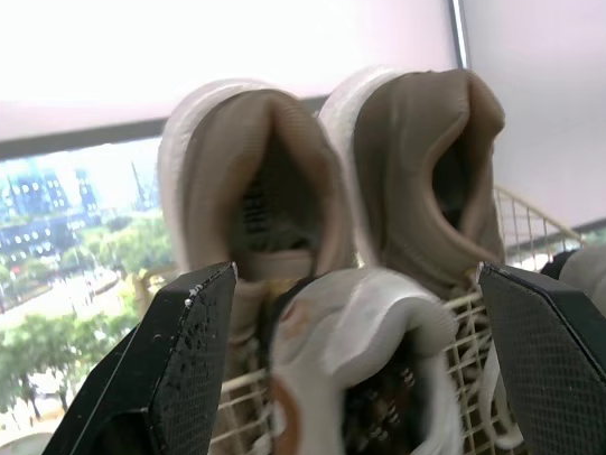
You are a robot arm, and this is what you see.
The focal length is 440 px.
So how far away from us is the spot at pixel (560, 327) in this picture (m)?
approx. 0.07 m
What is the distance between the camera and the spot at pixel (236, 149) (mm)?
approx. 178 mm
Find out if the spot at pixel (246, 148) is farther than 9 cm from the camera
yes
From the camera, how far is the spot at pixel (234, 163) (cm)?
approx. 18 cm
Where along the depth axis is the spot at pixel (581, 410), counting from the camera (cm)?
approx. 6 cm
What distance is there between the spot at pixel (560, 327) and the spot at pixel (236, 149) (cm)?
approx. 14 cm
